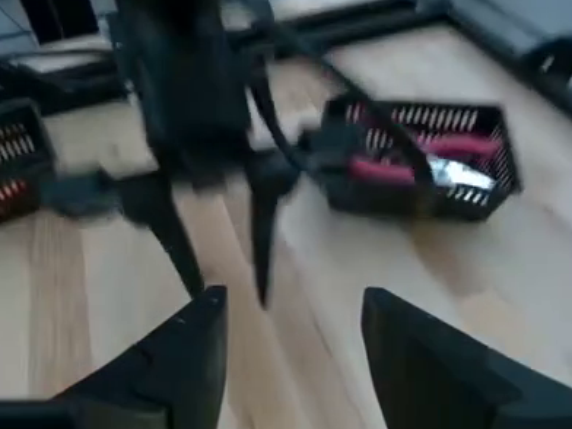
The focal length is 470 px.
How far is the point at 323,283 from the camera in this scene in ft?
1.227

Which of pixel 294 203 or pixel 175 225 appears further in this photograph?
pixel 294 203

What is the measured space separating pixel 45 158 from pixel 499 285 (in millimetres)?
438

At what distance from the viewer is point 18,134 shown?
0.480 metres

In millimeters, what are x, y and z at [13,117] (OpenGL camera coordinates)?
(-280, 100, -471)

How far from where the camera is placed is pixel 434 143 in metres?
0.417

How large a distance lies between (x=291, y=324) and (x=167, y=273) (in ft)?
0.365

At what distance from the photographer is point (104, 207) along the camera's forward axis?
27.4 centimetres

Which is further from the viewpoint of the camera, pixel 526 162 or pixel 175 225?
pixel 526 162

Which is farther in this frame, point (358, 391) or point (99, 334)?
point (99, 334)

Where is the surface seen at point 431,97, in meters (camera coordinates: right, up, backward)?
(0.158, 0.129, -0.538)

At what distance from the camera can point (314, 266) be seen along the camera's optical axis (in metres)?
0.385

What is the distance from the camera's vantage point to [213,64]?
216 mm

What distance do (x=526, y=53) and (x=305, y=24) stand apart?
0.871 ft

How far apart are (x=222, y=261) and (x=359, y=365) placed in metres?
0.137

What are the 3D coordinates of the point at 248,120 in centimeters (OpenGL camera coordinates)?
(-1.8, 4.4, -22.5)

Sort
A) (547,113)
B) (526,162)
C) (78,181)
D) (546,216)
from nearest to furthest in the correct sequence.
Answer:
(78,181)
(546,216)
(526,162)
(547,113)

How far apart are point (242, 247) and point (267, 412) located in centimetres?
14.0

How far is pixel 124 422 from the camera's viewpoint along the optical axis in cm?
4.5

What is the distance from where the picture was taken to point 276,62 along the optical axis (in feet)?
1.960

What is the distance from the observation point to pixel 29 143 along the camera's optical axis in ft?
1.598

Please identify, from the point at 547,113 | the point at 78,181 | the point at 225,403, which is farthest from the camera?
the point at 547,113

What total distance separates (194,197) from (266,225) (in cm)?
19.0
